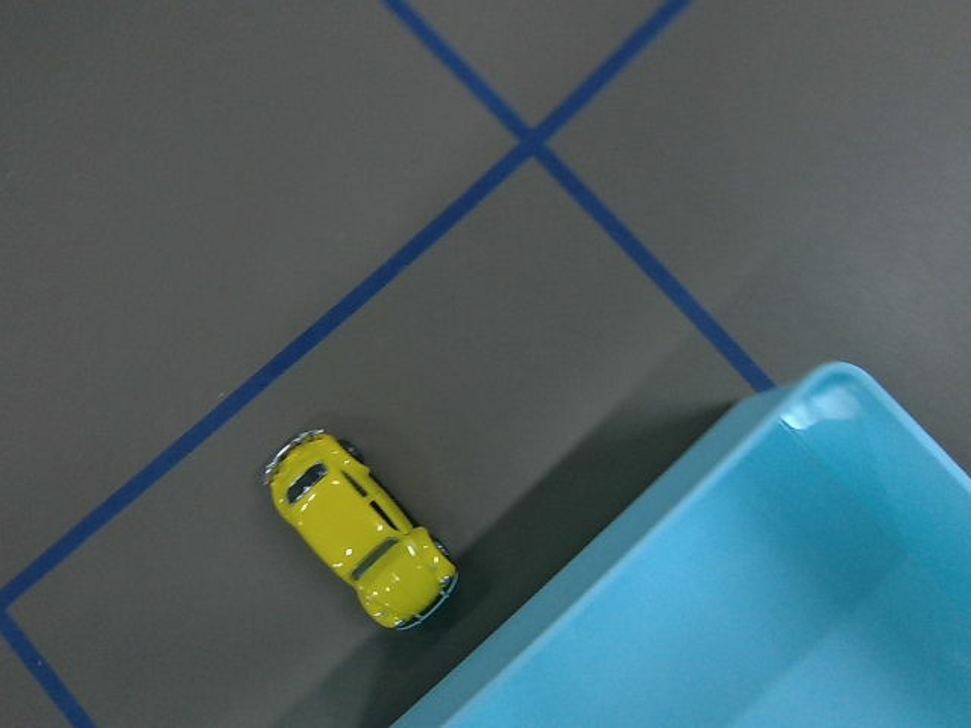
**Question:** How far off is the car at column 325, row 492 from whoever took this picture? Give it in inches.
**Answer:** Looks like 13.5 in.

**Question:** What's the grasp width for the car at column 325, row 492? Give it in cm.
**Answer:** Around 4.3 cm, I'd say.

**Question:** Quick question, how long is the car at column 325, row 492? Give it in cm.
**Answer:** Roughly 11.6 cm at its longest.

